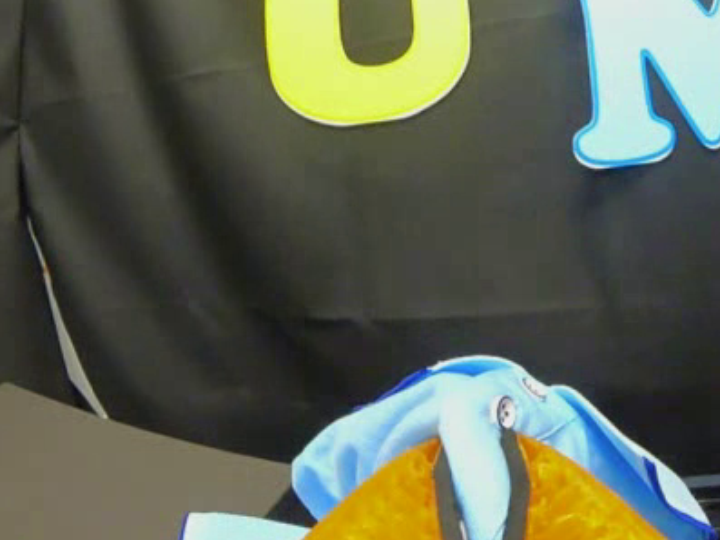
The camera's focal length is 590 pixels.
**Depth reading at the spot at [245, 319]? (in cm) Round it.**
roughly 89 cm

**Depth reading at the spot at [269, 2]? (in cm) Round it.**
roughly 74 cm

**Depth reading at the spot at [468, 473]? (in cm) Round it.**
roughly 12 cm

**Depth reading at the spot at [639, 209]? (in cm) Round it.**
roughly 61 cm

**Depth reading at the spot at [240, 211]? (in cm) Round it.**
roughly 83 cm

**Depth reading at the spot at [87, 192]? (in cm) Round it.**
roughly 87 cm

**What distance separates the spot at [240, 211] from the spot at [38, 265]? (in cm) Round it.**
roughly 39 cm

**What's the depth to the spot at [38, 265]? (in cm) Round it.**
roughly 89 cm

